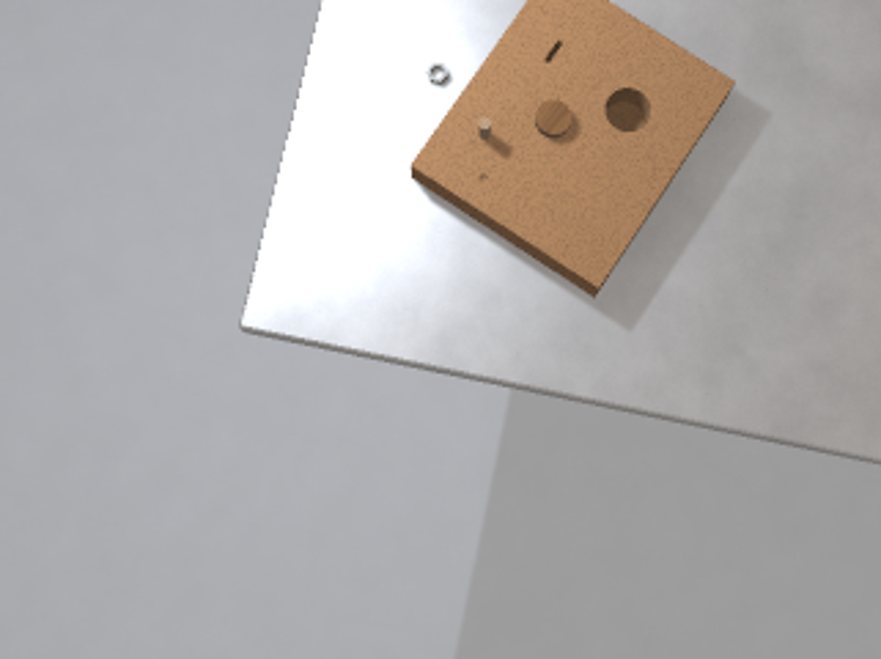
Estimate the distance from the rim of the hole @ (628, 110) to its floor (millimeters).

36

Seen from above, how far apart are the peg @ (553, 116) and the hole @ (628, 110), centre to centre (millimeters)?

63

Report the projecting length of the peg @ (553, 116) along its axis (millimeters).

11

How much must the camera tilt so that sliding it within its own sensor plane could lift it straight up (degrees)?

81

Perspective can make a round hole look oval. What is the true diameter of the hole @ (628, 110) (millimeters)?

38

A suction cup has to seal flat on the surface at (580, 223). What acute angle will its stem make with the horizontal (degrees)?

90

